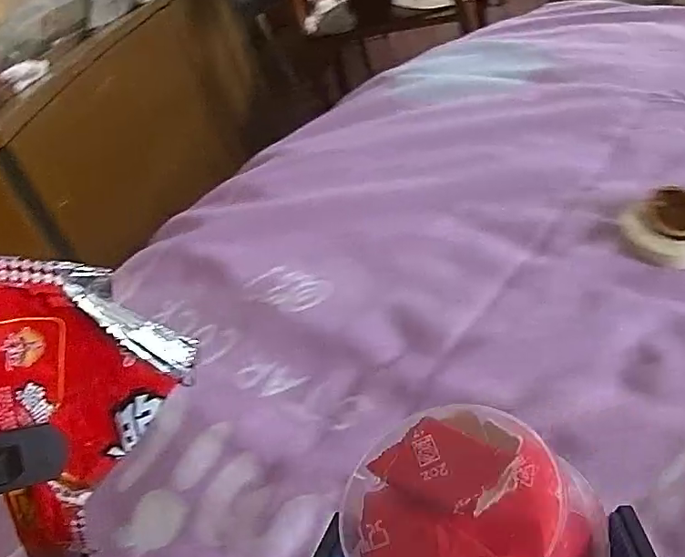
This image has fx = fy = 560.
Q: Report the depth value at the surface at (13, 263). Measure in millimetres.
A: Close to 167 millimetres.
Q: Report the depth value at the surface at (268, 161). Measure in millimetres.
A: Close to 488 millimetres.
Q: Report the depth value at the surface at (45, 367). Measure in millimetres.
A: Close to 170 millimetres.
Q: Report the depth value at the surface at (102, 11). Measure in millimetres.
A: Close to 855 millimetres.
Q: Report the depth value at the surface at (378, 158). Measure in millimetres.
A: Close to 419 millimetres.
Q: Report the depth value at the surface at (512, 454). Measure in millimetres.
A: Close to 91 millimetres.
